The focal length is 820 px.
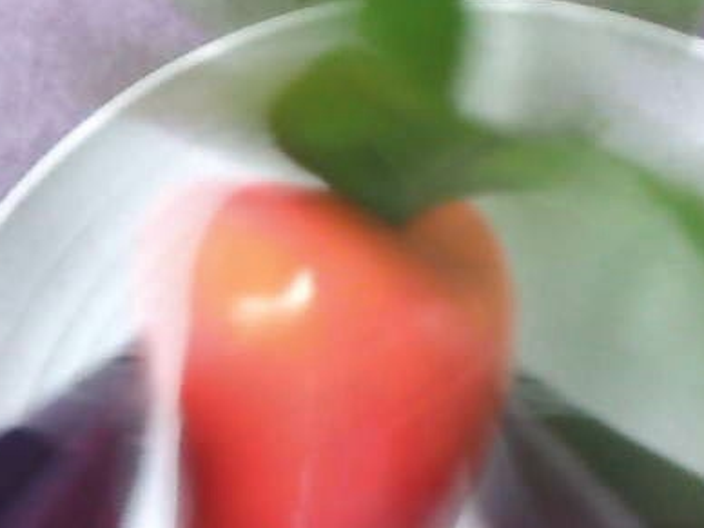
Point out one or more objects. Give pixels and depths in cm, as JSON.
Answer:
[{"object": "plate", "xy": [17, 285], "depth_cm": 18.5}, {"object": "carrot", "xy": [327, 360], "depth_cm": 10.6}]

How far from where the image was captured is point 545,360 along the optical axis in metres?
0.157

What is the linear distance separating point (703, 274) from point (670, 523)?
63 mm

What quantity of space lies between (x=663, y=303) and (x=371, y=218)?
0.065 m

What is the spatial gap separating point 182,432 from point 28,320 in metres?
0.085

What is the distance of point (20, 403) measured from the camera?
0.377 feet

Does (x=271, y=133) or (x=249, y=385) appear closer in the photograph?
(x=249, y=385)

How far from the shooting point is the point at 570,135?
164 mm

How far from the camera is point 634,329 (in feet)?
0.511

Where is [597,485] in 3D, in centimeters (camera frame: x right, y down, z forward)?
(3.0, 2.7, 10.6)

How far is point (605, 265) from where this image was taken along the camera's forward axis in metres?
0.159

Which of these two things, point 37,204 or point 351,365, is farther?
point 37,204

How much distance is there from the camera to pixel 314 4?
0.183 m

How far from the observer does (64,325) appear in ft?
0.591

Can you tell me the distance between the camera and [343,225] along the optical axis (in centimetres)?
11.5

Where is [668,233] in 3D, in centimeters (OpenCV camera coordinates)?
(5.9, -0.6, 15.8)

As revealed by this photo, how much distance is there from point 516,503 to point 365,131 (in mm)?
88

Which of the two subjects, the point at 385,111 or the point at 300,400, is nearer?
the point at 300,400
